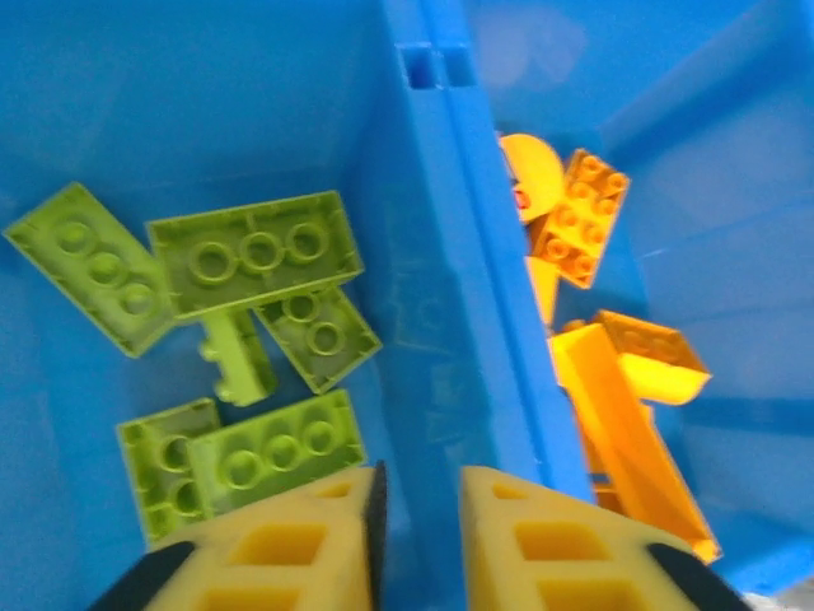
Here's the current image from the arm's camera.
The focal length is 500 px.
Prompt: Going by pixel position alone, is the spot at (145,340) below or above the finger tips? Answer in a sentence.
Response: The spot at (145,340) appears above the finger tips in the picture.

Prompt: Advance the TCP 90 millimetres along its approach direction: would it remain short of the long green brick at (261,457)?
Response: no

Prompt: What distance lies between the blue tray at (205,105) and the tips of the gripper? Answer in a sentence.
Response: The gap is 136 millimetres.

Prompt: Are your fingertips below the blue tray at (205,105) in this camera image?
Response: Yes.

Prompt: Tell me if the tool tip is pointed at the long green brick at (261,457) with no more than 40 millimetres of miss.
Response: no

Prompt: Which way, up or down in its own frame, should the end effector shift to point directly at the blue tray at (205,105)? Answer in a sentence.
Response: Move up.

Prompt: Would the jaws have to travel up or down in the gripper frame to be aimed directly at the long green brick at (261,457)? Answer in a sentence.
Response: Move down.

